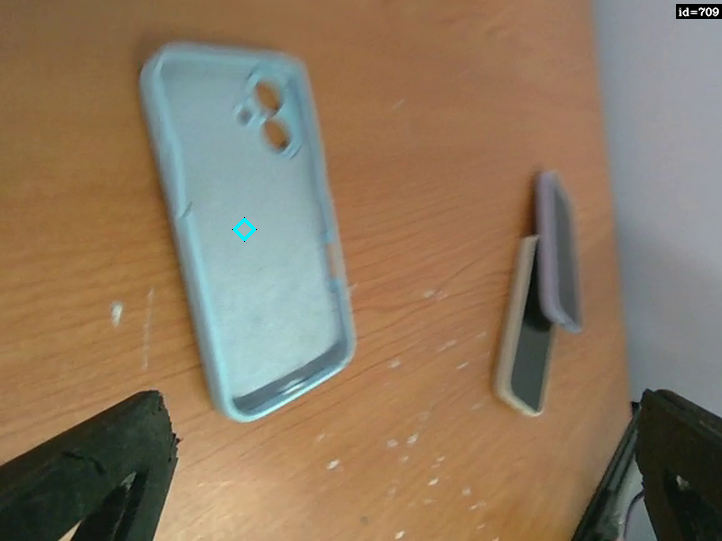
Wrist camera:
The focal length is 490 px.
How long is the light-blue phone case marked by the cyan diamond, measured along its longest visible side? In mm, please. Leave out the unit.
156
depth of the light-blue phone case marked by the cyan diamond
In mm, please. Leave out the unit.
212
